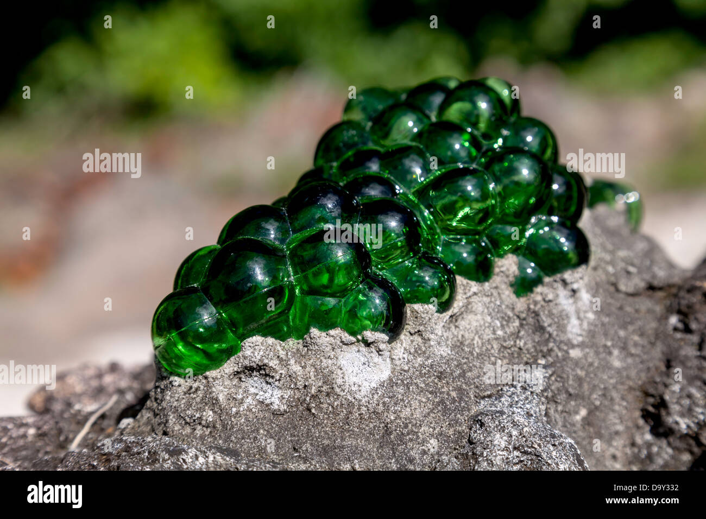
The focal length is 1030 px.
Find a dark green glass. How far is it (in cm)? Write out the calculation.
Pixel: (388, 225)
Endpoints: (152, 331), (554, 151)
Apparent span = √((554 − 152)² + (331 − 151)²) = 440 px
Real span ≈ 14.0 cm
Distance = focal length × real span / apparent span = 1030 × 14.0 / 440 = 32.8 cm
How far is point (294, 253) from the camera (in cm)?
30.8
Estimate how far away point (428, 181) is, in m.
0.333
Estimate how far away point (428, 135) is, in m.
0.344
